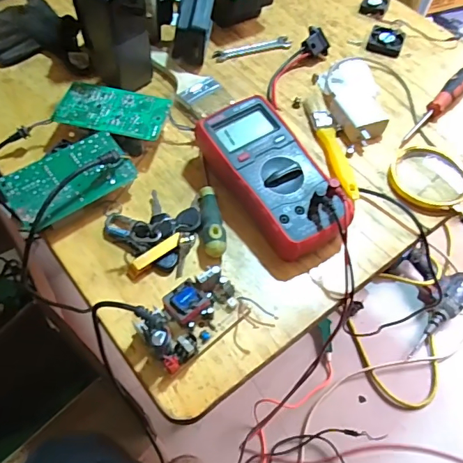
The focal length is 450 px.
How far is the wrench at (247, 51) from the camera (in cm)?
64.7
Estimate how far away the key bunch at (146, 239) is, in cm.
45.8
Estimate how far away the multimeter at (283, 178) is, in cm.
47.6
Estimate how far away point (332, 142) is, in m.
0.54
